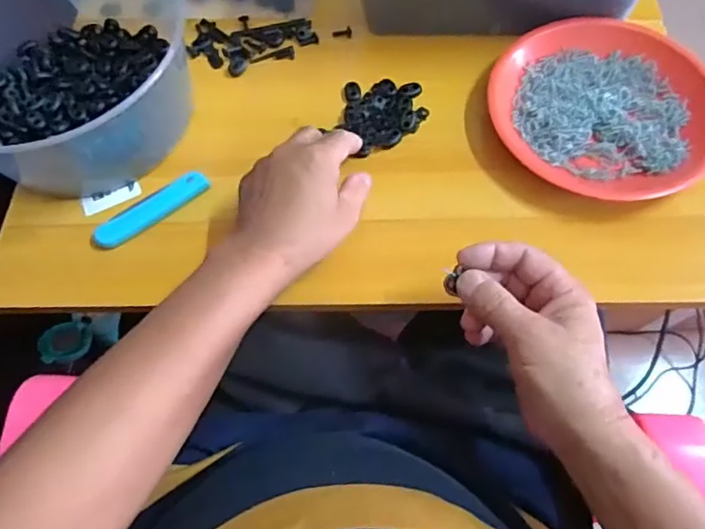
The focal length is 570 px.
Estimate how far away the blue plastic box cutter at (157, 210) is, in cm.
47.4
